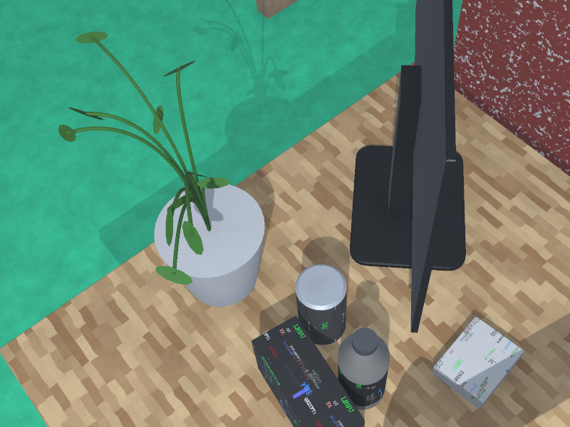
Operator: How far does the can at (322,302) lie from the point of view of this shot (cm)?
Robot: 92.7
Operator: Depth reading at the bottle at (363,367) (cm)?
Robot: 87.0
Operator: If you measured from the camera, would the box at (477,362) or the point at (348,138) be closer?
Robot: box at (477,362)
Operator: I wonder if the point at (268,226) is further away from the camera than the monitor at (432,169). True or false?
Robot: True.
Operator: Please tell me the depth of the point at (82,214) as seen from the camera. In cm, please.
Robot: 226.6
